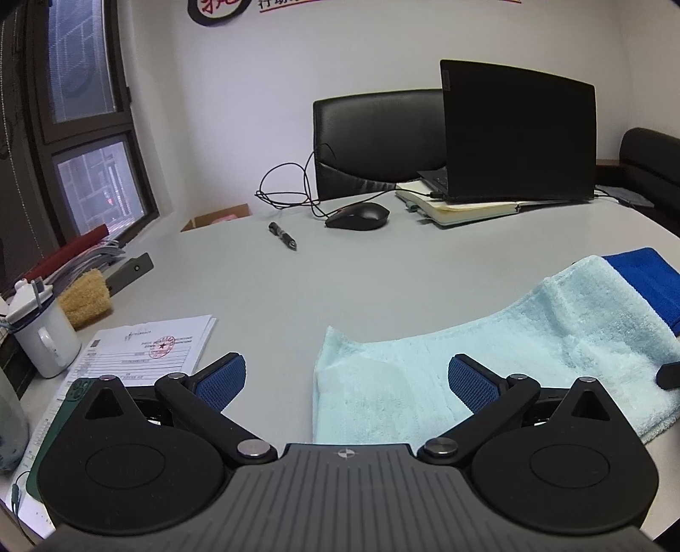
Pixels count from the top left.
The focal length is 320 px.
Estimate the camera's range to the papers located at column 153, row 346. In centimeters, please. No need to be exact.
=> about 31 cm
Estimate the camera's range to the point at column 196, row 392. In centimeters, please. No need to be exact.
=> about 10 cm
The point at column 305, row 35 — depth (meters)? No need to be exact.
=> about 1.32 m
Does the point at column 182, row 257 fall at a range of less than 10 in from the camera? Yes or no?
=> no
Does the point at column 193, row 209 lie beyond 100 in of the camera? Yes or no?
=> no
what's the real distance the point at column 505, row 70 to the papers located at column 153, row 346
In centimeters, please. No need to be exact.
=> about 60 cm
